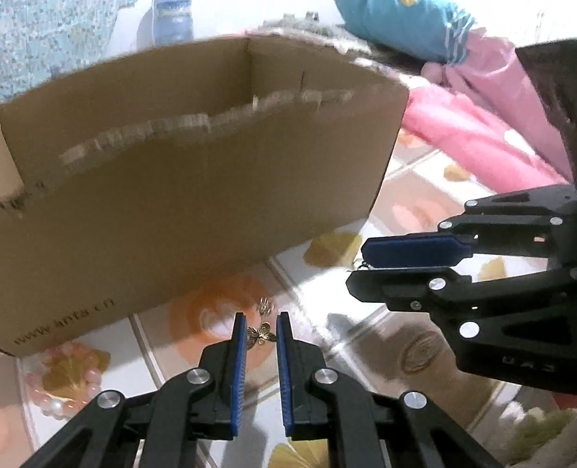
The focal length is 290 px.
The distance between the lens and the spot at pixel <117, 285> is 13.1 centimetres.
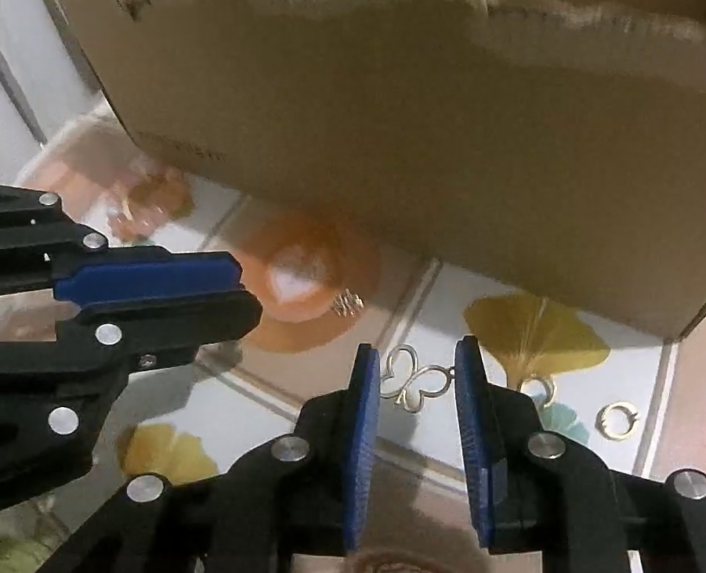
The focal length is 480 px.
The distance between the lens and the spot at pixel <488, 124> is 11.2 centimetres.
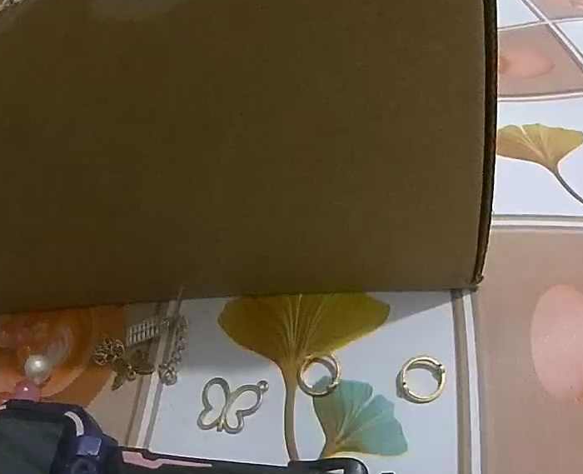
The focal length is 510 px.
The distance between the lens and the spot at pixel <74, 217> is 15.4 centimetres.
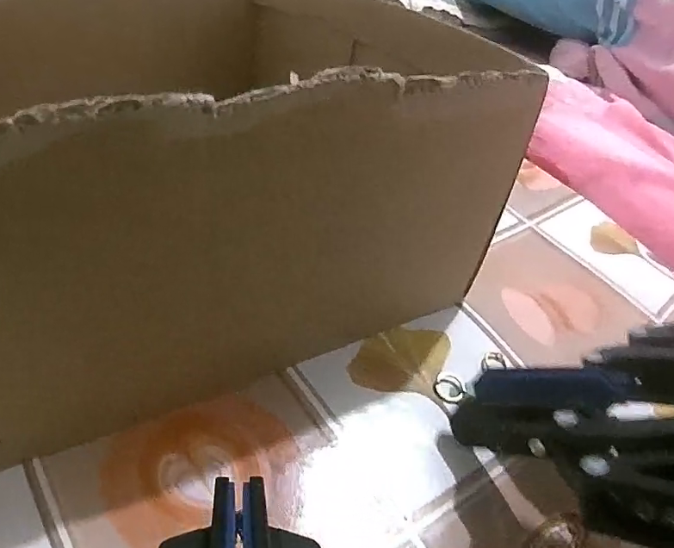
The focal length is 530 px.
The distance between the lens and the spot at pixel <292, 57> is 30.2 centimetres.
